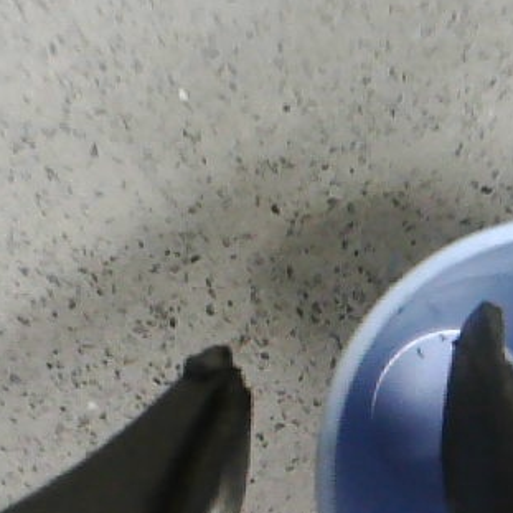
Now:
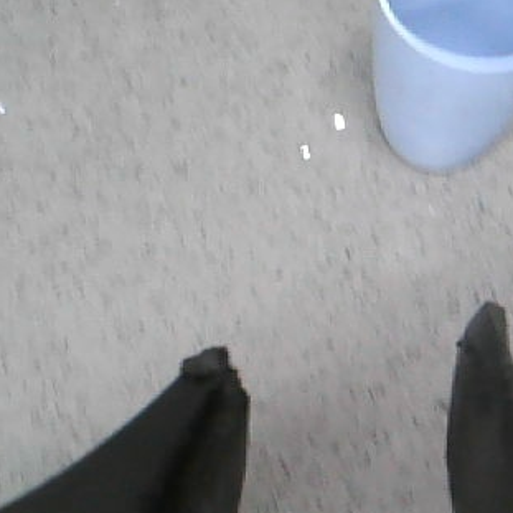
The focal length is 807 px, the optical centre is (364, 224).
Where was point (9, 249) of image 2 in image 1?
out of view
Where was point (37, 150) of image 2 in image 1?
out of view
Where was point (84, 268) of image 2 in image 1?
out of view
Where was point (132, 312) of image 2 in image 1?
out of view
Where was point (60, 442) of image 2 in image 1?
out of view
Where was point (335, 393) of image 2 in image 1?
out of view
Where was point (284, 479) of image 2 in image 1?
out of view
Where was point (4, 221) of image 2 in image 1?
out of view
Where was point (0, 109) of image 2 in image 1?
out of view
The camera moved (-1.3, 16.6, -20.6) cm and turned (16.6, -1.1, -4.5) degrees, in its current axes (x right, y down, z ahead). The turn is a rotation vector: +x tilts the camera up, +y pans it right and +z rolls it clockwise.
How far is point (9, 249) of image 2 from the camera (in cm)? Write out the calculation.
Same point in image 1: out of view, so can't triangulate
Estimated depth ≈ 36.2 cm
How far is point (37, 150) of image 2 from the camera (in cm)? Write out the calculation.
Same point in image 1: out of view, so can't triangulate
Estimated depth ≈ 38.4 cm
